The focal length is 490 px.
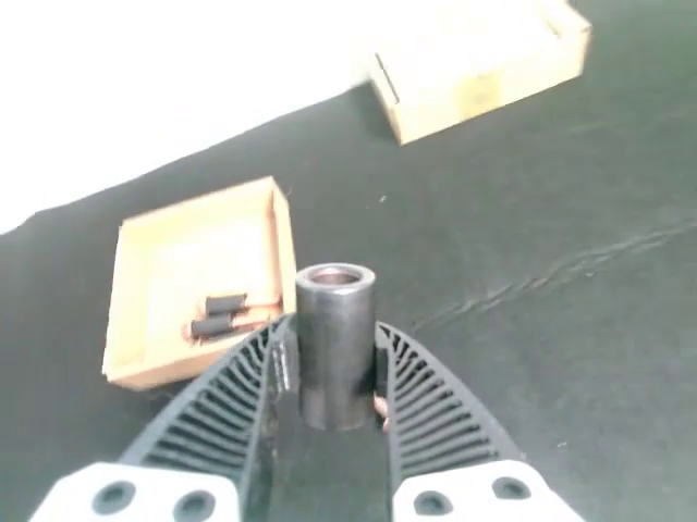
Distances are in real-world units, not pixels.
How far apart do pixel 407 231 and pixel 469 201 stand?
60 millimetres

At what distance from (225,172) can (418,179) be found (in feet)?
0.710

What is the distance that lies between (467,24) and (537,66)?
0.092 metres

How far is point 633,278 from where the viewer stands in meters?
0.360

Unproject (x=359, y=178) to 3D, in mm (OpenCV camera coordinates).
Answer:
(17, -73, 483)

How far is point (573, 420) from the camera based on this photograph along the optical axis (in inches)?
12.66

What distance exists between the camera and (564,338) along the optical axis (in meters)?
0.350

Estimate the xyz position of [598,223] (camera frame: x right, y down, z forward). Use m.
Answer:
(0.200, -0.024, 0.389)

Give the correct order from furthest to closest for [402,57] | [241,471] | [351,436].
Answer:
[402,57]
[351,436]
[241,471]

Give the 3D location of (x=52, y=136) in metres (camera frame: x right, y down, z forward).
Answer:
(-0.305, -0.124, 0.523)

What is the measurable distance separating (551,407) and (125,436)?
1.083ft

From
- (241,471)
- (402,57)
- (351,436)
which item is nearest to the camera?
(241,471)

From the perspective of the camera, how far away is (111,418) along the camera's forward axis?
0.422 metres

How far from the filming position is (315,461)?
1.169ft

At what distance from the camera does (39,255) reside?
1.832ft

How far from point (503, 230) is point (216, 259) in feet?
0.857

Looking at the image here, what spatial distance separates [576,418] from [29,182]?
0.589 meters

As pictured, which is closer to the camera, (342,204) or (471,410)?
(471,410)

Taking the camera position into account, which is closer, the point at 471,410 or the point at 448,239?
the point at 471,410

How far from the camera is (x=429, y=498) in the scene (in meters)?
0.077

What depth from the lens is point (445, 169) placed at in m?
0.459

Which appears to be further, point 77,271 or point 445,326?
point 77,271

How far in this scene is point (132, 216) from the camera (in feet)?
1.799
